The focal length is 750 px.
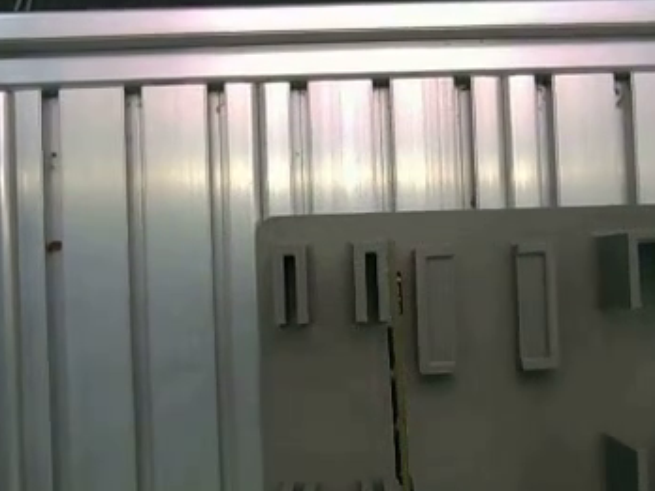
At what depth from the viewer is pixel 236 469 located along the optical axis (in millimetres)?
357

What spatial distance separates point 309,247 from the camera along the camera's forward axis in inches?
13.45

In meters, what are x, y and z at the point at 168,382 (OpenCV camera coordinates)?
(-0.075, 0.066, 0.359)

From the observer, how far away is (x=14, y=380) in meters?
0.36

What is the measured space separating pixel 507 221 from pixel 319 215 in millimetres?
89

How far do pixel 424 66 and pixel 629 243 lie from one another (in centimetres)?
12.9

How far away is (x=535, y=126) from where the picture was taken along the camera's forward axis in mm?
361

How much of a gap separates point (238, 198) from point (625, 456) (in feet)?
0.70

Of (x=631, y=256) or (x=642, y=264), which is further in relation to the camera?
(x=642, y=264)

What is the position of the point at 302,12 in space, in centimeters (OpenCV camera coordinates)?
(-1.2, -11.3, 36.3)

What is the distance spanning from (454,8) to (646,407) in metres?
0.21

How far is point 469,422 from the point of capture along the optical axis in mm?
347

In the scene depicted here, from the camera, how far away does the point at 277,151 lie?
0.36 m

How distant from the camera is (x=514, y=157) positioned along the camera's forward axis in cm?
36.0

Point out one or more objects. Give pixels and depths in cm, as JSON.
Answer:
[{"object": "matt grey slotted tray", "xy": [554, 412], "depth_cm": 34.7}]

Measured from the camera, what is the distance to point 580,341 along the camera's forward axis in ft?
1.14

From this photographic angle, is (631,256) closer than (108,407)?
Yes

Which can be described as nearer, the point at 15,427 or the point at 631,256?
the point at 631,256
